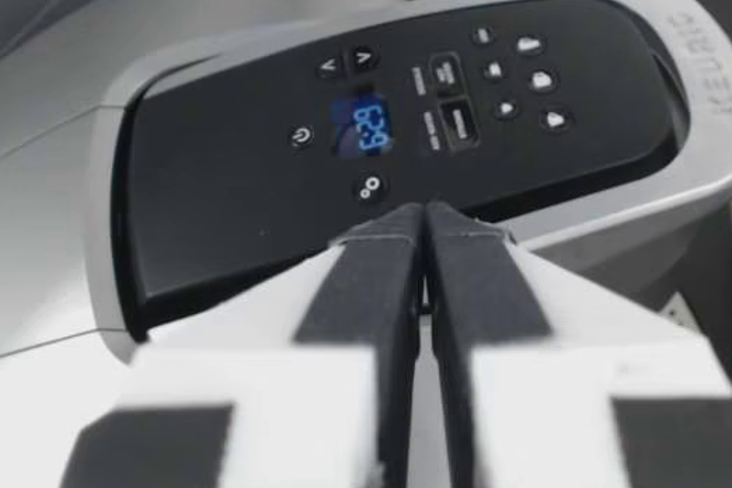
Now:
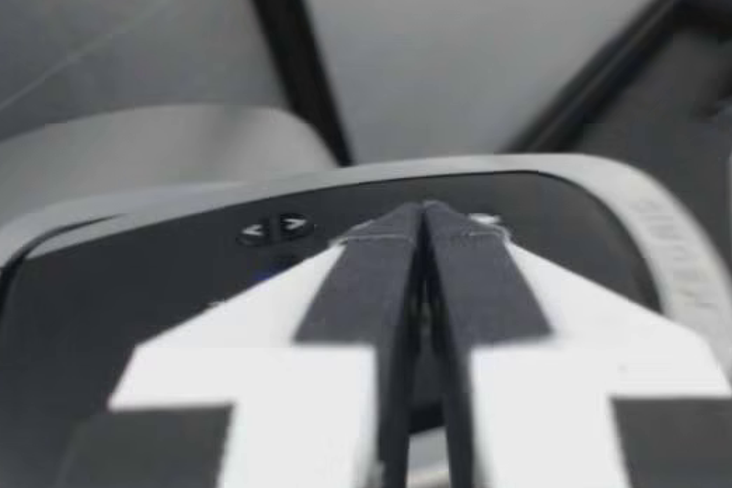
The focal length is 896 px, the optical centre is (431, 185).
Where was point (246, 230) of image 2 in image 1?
[322, 65]
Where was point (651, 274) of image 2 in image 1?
[680, 84]
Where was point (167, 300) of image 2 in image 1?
[262, 128]
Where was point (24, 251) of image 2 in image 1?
[142, 91]
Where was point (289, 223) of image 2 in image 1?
[360, 57]
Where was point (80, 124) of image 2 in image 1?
out of view
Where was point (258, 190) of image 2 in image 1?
[332, 26]
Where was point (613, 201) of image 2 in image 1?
[651, 18]
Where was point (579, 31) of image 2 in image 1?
out of view
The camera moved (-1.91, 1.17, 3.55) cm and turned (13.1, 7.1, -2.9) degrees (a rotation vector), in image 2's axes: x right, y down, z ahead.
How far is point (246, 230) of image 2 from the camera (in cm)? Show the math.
In image 1: (322, 65)
Lens distortion: small
With the camera's turn undone = (322, 65) rotated by (-13.1, -7.1, 2.9) degrees = (209, 262)
Shift in x = 209 - 246 = -37 px
Pixels from centre = 209 - 431 = -222 px
Depth = (focal length * move right - pixels from centre * move ahead) / shift = (896 * (-1.91) - (-222) * 3.55) / (-37) = (-1711.36 - (-788.1)) / (-37) = -923.26 / (-37) = 25.0 cm
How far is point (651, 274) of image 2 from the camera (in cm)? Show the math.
In image 1: (680, 84)
Lens distortion: small
With the camera's turn undone = (680, 84) rotated by (-13.1, -7.1, 2.9) degrees = (563, 300)
Shift in x = 563 - 651 = -88 px
Pixels from centre = 563 - 431 = 132 px
Depth = (focal length * move right - pixels from centre * move ahead) / shift = (896 * (-1.91) - 132 * 3.55) / (-88) = (-1711.36 - 468.6) / (-88) = -2179.96 / (-88) = 24.8 cm
